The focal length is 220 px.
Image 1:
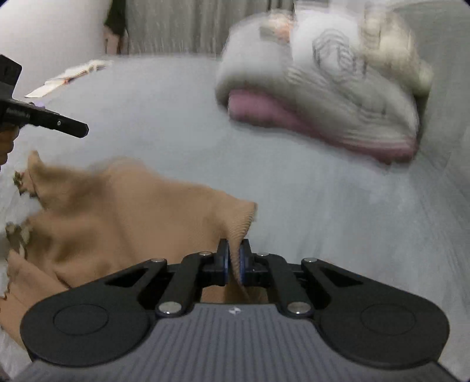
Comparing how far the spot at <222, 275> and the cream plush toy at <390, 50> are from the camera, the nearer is the spot at <222, 275>.
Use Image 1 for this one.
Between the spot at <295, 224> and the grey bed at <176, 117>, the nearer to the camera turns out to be the spot at <295, 224>.
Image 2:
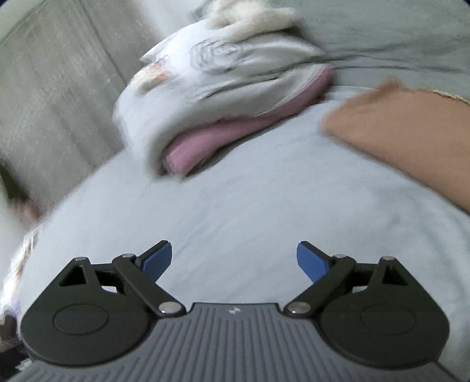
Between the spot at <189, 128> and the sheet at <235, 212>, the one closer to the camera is the sheet at <235, 212>.
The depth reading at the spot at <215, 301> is 22.4 cm.
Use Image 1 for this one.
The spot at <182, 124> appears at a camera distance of 48.9 cm.
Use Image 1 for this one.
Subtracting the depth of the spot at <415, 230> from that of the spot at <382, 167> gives 11.5 cm.
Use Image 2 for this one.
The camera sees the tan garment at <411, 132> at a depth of 21.5 cm.
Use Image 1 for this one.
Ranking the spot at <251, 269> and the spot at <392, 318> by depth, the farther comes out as the spot at <251, 269>.
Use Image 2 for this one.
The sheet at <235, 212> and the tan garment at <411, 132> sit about 28.4 cm from each other.
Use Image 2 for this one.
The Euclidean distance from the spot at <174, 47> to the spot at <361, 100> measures 55.6 cm.
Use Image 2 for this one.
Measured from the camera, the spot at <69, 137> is 182.2 cm away.
